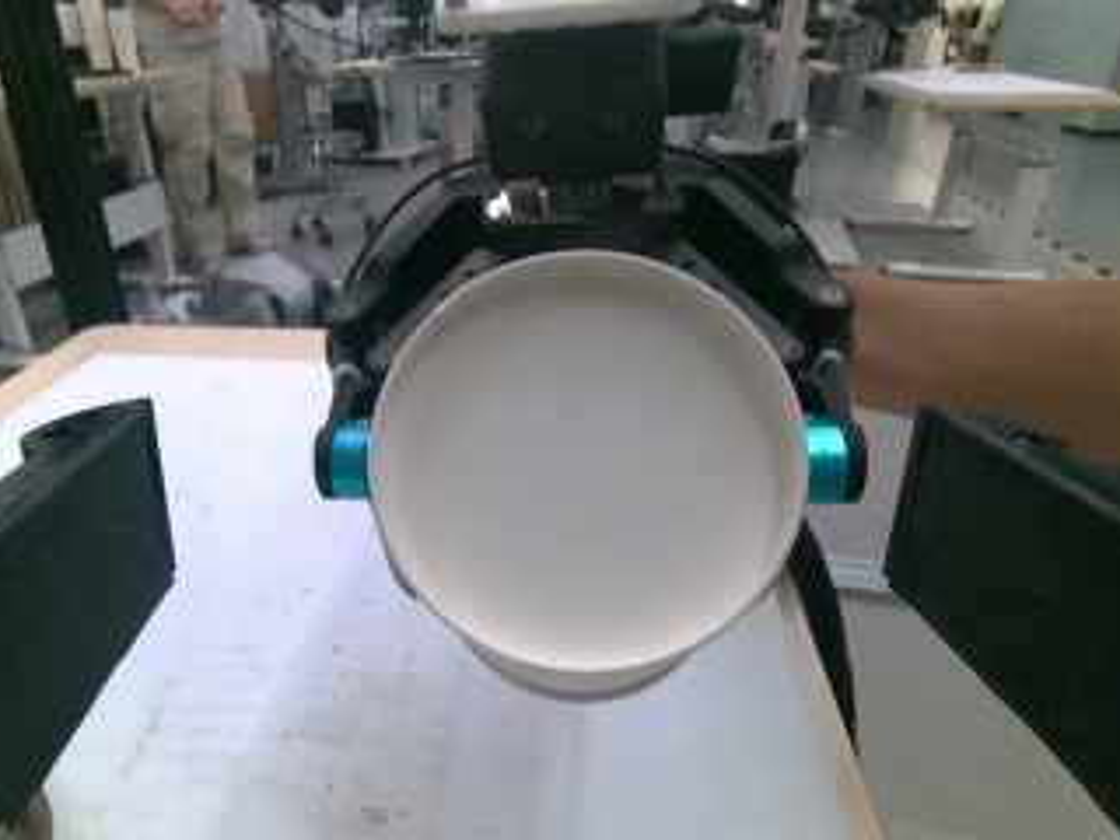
What's the grasp width for the white paper cup at column 589, row 463? Tell me briefly. My estimate is 0.068 m.
At what distance from the camera does the white paper cup at column 589, row 463 appear? Tell me briefly. About 0.124 m.
